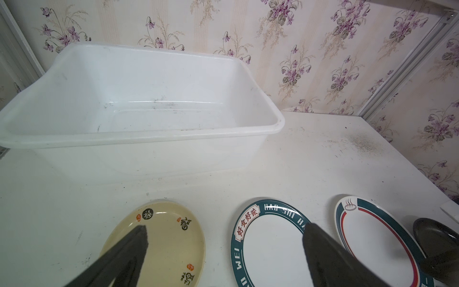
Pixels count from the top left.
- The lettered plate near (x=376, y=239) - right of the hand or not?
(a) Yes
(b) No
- (a)
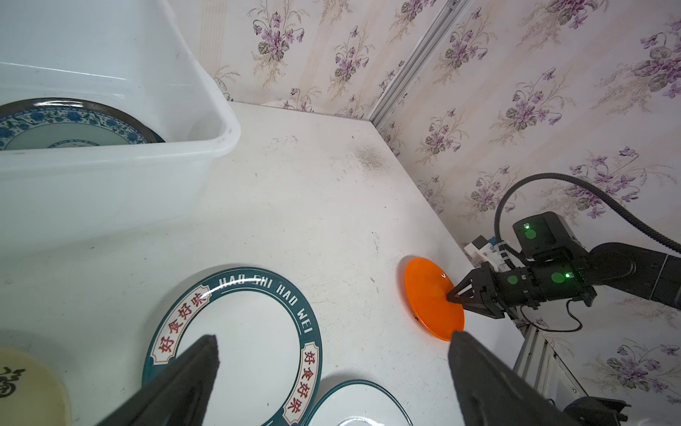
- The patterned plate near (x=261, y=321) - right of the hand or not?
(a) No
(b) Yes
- (a)
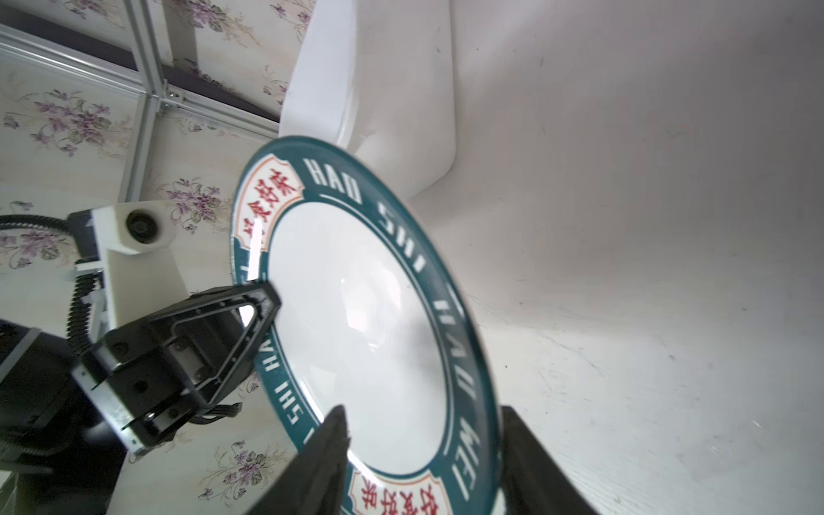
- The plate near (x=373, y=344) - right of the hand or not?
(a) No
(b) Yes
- (a)
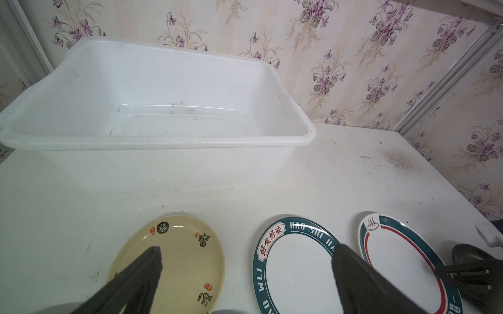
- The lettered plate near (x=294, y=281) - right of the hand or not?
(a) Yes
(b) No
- (a)
